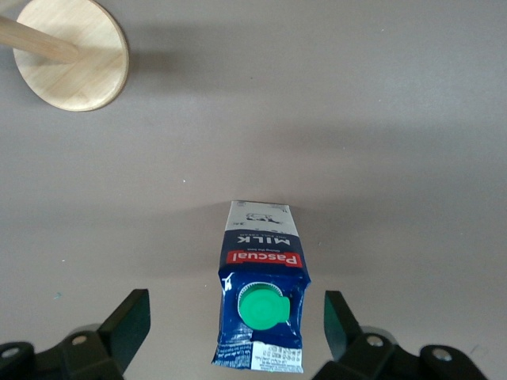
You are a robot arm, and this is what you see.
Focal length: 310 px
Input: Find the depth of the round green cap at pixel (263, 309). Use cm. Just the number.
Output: 21.4
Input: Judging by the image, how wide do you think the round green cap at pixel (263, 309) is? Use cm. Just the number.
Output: 3.6
